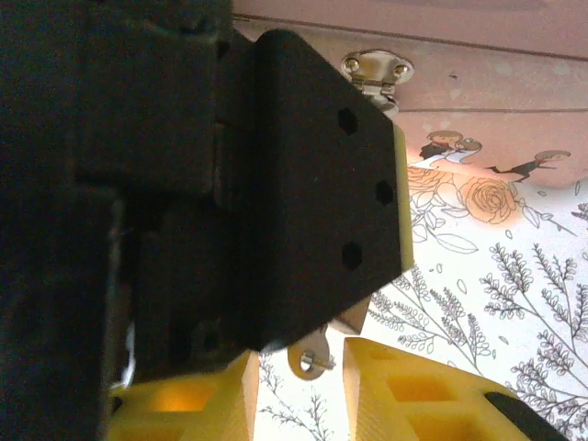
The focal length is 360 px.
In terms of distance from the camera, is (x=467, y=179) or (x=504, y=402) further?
(x=467, y=179)

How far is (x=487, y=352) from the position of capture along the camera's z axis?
0.525ft

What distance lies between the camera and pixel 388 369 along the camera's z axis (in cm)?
7.3

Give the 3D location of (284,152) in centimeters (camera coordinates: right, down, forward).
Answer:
(-0.2, -1.2, 6.4)

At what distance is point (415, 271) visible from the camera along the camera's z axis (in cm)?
17.0

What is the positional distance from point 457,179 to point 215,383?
0.521 ft

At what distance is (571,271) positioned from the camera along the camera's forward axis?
0.170 metres

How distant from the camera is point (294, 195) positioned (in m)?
0.064

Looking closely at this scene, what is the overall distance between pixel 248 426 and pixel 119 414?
0.101 ft

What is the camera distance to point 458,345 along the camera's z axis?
0.161 metres

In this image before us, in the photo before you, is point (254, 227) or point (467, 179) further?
point (467, 179)

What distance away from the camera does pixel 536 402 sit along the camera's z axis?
6.08 inches

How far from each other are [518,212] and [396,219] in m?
0.132

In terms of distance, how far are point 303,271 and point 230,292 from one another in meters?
0.014

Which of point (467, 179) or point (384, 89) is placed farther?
point (467, 179)

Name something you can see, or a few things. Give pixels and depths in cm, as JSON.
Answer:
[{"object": "key", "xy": [310, 356], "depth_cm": 9.6}]

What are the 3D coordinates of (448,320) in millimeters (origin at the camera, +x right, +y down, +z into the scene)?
(70, 46, 164)

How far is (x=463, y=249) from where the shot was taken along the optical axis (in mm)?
173
